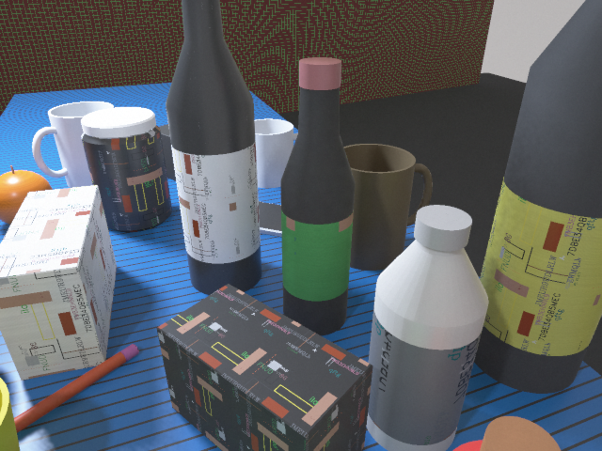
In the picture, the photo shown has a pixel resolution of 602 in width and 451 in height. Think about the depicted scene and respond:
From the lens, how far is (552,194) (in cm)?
28.8

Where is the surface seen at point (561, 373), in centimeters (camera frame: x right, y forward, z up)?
(19.7, 34.8, -11.2)

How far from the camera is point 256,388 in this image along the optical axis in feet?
0.86

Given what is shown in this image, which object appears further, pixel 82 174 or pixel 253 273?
pixel 82 174

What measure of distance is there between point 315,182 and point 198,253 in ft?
0.52

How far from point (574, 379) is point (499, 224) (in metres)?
0.15

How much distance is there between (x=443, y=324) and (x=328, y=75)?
180 millimetres

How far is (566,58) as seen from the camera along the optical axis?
0.27 meters

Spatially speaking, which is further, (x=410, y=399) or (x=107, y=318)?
(x=107, y=318)

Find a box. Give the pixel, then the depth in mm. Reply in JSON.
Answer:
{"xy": [262, 379], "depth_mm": 268}

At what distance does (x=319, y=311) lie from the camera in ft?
1.31

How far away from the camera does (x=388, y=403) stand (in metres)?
0.30

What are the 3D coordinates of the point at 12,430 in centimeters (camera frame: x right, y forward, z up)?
(-15.6, 24.9, -11.1)

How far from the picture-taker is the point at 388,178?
1.476 feet

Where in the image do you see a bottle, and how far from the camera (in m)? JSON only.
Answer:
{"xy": [317, 205], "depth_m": 0.348}

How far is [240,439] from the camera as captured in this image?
0.943ft

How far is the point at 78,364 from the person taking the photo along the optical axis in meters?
0.38

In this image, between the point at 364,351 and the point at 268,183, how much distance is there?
35.1 centimetres

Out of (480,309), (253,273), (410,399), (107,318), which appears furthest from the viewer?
(253,273)
